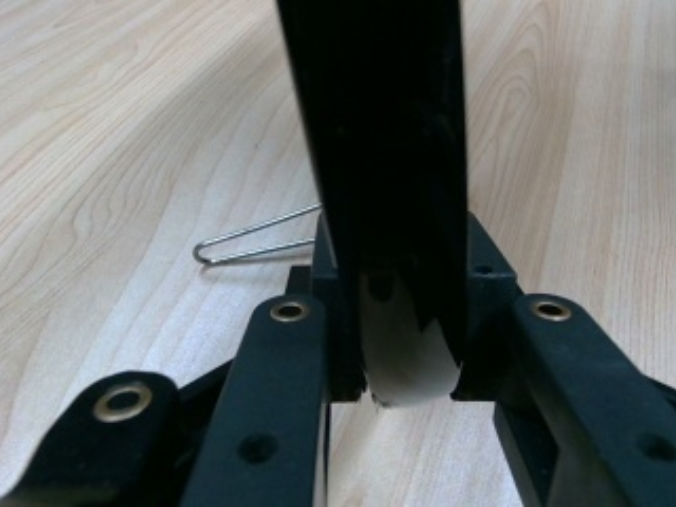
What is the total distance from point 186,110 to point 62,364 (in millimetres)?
151

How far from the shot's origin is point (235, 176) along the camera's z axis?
0.229m

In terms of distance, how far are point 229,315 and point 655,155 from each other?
24.1cm

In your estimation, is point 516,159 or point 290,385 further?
point 516,159

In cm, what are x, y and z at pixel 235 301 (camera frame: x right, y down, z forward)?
(-4.1, 1.9, 18.6)

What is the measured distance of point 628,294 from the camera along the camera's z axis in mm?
189

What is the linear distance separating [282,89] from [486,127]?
121 millimetres

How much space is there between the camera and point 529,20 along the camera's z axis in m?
0.333

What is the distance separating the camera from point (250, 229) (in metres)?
0.208

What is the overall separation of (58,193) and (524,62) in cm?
28.5

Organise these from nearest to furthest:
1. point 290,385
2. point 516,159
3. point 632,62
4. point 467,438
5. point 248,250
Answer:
point 290,385, point 467,438, point 248,250, point 516,159, point 632,62

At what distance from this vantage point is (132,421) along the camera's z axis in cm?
6.0

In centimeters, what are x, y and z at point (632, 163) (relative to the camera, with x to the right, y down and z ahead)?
(16.0, -4.9, 24.0)

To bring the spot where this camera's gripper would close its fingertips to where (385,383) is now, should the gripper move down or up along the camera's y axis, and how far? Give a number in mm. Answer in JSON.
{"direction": "down", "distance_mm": 27}

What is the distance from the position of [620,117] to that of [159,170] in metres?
0.261

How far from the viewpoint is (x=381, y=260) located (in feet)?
0.212

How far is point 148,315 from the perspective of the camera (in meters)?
0.182

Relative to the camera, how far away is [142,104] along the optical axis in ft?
0.861

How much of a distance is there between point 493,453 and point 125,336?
0.139 meters

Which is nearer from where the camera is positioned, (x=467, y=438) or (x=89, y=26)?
(x=467, y=438)

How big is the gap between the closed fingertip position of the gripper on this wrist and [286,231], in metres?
0.106

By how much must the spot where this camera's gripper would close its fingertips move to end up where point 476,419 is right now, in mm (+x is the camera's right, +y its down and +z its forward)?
(38, 63, 51)

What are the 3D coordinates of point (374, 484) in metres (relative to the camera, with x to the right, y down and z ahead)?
(0.012, 0.074, 0.146)

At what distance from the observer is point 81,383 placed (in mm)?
165

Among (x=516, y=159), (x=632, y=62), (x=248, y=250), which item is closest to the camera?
(x=248, y=250)

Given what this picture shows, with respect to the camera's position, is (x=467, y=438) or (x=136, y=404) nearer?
(x=136, y=404)

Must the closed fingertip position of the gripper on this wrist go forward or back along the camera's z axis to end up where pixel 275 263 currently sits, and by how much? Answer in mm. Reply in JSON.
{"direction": "forward", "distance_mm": 90}
